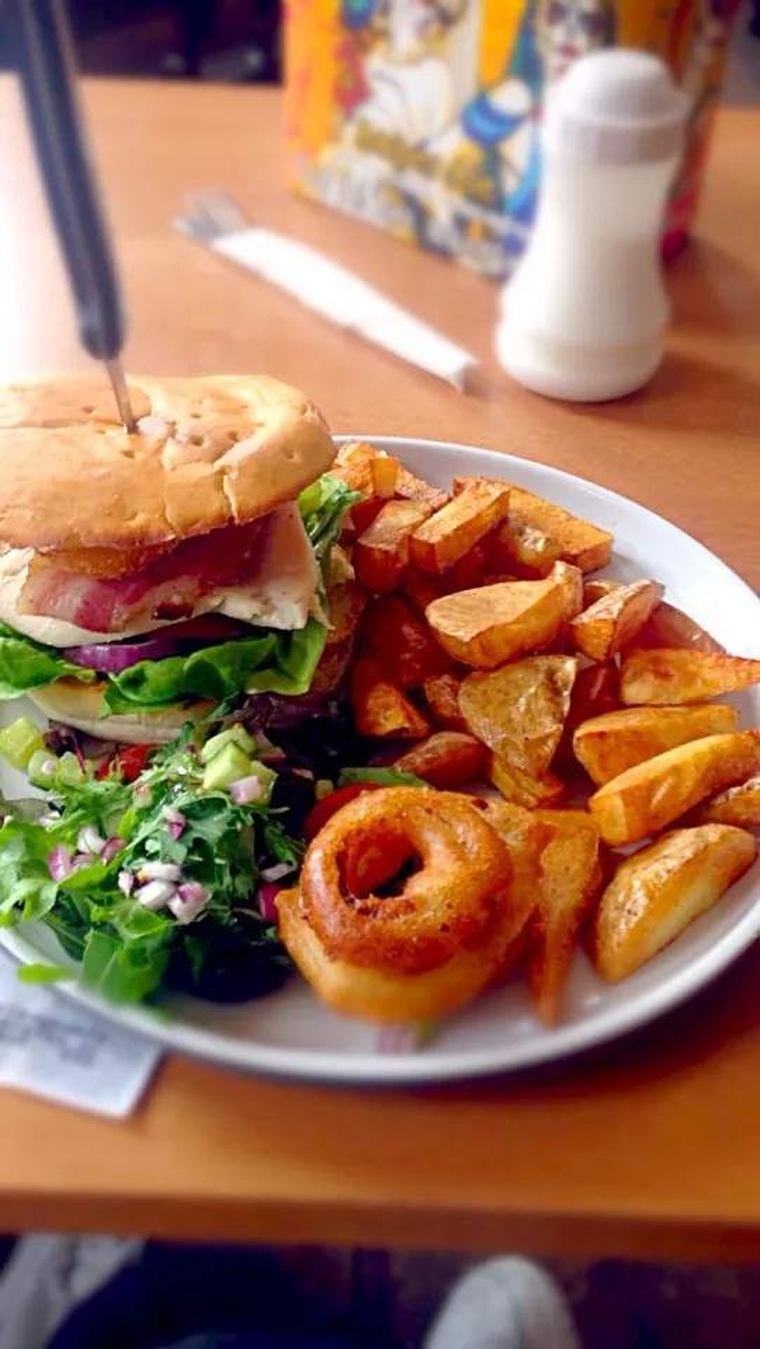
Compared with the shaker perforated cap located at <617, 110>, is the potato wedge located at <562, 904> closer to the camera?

yes

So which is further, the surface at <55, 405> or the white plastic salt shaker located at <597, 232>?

Probably the white plastic salt shaker located at <597, 232>.

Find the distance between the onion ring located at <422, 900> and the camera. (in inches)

It's roughly 19.4 in from the lens.

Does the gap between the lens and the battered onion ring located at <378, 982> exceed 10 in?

yes

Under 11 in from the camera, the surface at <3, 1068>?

no

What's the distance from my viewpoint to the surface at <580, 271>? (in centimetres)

Close to 73.7 cm.

